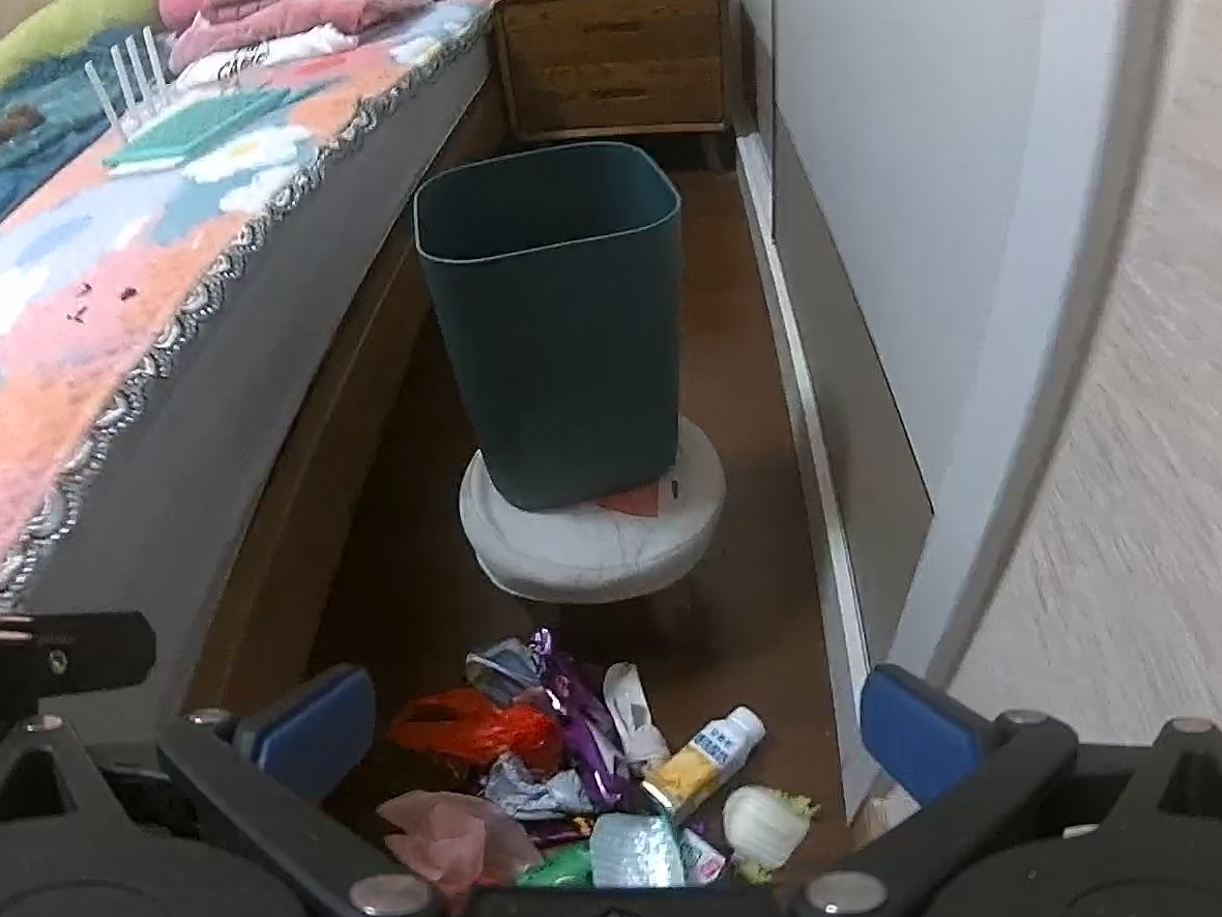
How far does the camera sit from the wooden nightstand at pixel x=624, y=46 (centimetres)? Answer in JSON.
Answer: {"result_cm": 143.4}
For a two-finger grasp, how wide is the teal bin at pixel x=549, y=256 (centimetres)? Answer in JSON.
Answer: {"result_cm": 19.9}
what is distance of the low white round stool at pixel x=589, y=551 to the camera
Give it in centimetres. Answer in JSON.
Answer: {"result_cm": 72.2}
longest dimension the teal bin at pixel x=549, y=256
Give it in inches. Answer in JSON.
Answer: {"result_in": 13.9}
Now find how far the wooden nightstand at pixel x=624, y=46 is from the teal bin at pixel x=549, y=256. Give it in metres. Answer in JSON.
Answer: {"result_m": 1.165}
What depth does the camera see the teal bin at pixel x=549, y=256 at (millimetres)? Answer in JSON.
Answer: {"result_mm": 558}
